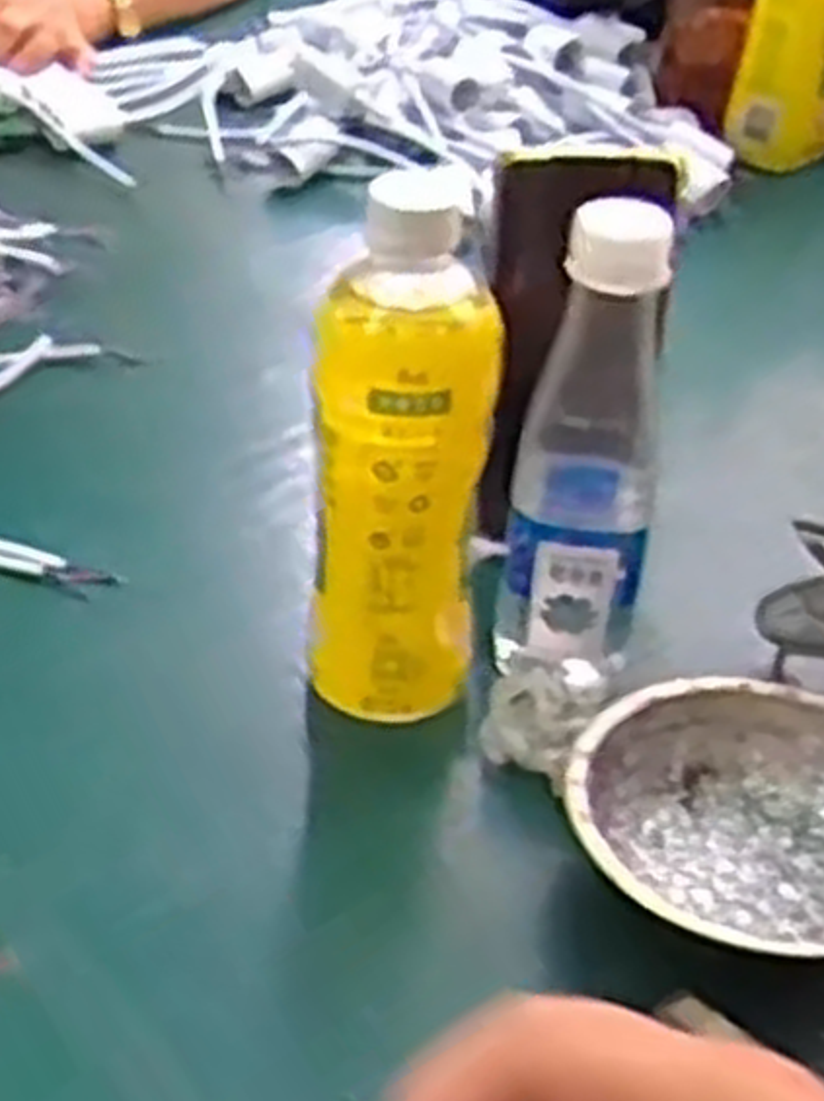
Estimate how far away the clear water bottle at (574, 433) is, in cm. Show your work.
Edge pixels: (615, 197), (562, 665)
True span: about 17.6 cm
Span in pixels = sqrt((615 - 562)^2 + (665 - 197)^2) = 471 px
Focal length: about 1530 px
Depth = focal length * true span / span in pixels = 1530 * 17.6 / 471 = 57.2 cm
